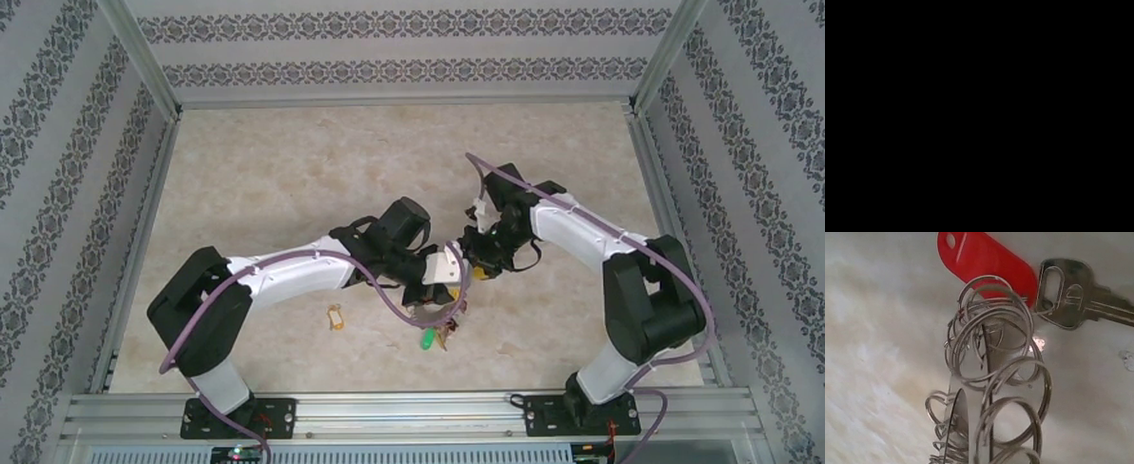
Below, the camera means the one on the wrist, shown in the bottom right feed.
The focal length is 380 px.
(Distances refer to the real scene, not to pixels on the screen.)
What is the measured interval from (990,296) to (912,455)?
0.140m

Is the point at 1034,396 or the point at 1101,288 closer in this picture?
the point at 1101,288

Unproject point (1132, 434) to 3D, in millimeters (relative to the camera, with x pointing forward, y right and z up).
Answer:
(139, 59, -33)

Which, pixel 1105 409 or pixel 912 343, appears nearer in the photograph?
pixel 1105 409

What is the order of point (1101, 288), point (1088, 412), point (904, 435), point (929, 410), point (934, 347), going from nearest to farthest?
point (1101, 288) → point (1088, 412) → point (934, 347) → point (929, 410) → point (904, 435)

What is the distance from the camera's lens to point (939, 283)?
0.556 ft

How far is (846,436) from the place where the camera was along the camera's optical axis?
11.54 inches

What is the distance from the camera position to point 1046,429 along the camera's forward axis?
16.4 centimetres

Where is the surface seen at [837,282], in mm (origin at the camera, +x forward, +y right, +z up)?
(215, -79, 36)

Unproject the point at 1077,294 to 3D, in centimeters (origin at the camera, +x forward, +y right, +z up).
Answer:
(13.2, 3.4, 1.9)

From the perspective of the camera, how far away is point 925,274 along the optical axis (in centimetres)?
17.2

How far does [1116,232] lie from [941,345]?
0.319 feet

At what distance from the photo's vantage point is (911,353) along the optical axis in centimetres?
20.1

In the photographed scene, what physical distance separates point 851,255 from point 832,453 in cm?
20.0

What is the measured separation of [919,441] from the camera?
0.762ft

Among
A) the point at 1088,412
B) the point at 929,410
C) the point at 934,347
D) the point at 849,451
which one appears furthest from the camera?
the point at 849,451

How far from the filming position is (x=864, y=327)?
0.218 metres

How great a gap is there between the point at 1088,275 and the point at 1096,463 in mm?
80

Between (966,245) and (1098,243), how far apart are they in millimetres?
53

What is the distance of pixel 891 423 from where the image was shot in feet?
0.797

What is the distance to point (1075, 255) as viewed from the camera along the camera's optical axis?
0.418 ft

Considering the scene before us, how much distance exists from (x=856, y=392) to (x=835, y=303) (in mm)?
62

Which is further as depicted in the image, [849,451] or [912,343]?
[849,451]
